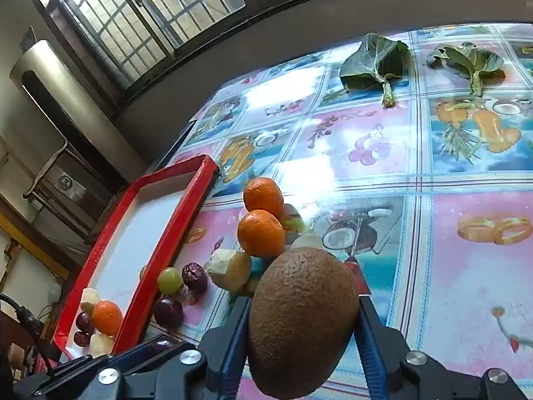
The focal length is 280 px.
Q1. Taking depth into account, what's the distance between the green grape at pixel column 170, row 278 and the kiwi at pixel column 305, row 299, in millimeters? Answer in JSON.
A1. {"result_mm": 187}

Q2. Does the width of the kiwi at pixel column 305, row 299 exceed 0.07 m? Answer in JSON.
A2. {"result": false}

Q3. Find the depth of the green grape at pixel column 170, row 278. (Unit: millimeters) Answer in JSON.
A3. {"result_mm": 231}

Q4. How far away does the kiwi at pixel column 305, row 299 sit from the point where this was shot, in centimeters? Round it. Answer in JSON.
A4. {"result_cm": 9}

